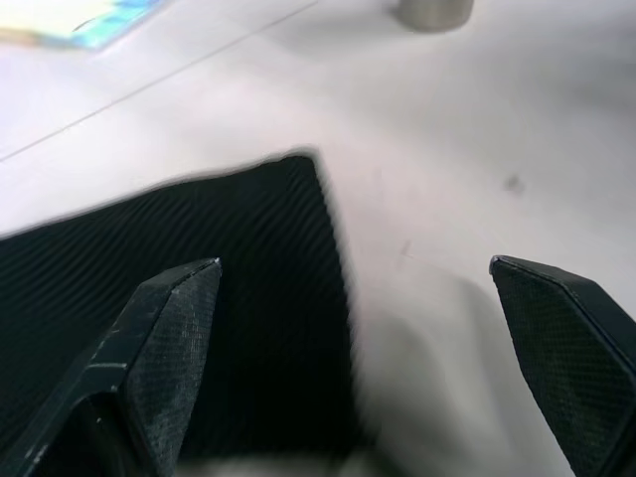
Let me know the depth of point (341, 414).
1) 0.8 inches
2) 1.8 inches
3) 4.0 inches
3)
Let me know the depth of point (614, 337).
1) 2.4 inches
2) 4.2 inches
1)
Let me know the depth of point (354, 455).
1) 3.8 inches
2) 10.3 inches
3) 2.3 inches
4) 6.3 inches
1)
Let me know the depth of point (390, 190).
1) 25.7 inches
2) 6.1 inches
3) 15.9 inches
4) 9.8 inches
2)
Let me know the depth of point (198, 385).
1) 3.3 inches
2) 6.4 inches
1)
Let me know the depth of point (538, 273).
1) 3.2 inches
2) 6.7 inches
1)
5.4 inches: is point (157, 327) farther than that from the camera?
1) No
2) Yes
1)
